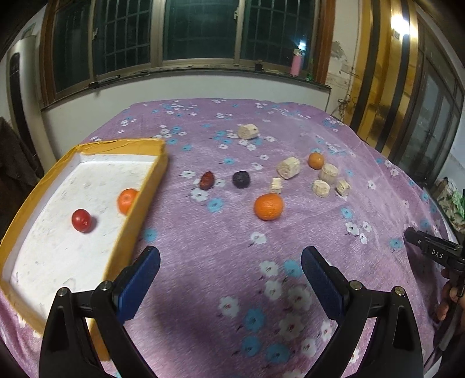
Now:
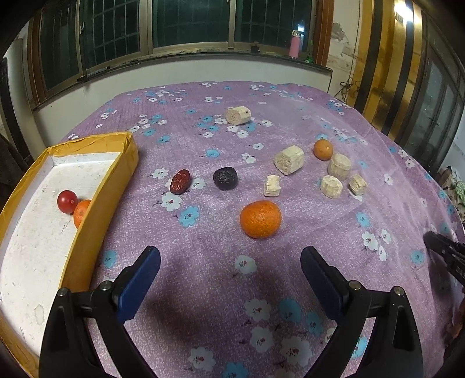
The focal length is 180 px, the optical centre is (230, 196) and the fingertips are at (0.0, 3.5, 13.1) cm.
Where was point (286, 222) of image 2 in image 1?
[287, 211]
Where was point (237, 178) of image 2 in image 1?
[249, 180]
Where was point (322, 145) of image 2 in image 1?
[315, 157]
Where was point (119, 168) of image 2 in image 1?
[157, 168]
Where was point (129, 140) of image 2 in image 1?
[162, 146]
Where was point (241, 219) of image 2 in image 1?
[254, 207]
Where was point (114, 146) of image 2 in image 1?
[146, 150]
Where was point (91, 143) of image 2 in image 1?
[123, 145]
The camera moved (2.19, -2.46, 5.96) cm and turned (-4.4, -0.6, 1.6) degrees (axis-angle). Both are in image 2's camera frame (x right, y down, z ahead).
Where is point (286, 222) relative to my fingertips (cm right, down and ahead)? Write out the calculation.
In image 1: (287, 211)
Lens distortion: small
Without the rotation = (287, 211) rotated by (4.4, 0.6, -1.6) degrees = (289, 196)
Shift in y = 196 - 222 = -26 px
Pixels from centre = 196 - 196 = 0 px
Depth = (focal length * move down - pixels from centre * move ahead) / shift = (180 * (-2.46) - 0 * 5.96) / (-26) = (-442.8 - 0) / (-26) = -442.8 / (-26) = 17.0 cm
Right of the camera ≈ 5.6 cm
Down from the camera ≈ 2.6 cm
Offset = (right, down, depth) - fingertips = (5.6, 2.6, 17.0) - (0.0, 3.5, 13.1) = (5.6, -0.9, 3.9) cm
Is that point where the fingertips would close? no
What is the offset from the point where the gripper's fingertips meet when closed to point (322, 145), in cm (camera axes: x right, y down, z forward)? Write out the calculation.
In image 1: (315, 157)
Lens distortion: too large to triangulate
Depth by eye ≈ 22.5 cm
Right of the camera ≈ 13.2 cm
Down from the camera ≈ -7.2 cm
Offset = (right, down, depth) - fingertips = (13.2, -7.2, 22.5) - (0.0, 3.5, 13.1) = (13.2, -10.7, 9.4) cm
Is that point where the fingertips would close? no
